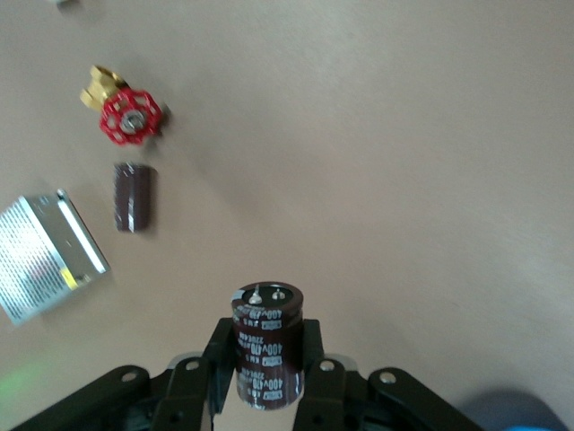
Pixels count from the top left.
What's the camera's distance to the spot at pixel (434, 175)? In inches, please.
10.5 inches from the camera.
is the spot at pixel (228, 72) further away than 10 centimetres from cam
Yes
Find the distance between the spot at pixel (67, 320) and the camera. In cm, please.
The camera is 39.6 centimetres from the spot at pixel (67, 320).
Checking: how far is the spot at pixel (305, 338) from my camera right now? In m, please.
The depth is 0.142 metres.
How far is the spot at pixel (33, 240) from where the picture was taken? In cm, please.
The spot at pixel (33, 240) sits about 33.7 centimetres away.
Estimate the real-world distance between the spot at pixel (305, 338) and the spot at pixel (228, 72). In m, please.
Around 0.237 metres.
